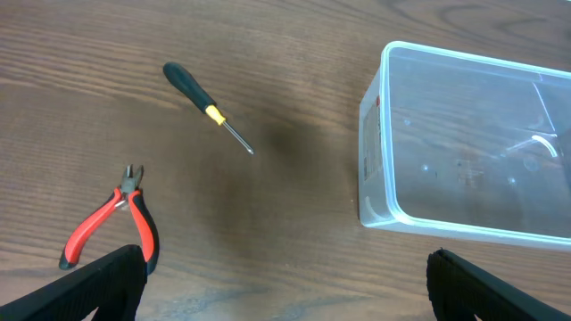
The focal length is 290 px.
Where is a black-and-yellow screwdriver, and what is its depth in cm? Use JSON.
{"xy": [177, 74], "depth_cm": 34.5}
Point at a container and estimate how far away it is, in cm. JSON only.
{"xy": [465, 112], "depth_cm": 39.1}
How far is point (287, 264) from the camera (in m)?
0.292
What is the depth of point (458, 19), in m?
0.467
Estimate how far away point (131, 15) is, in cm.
37.8
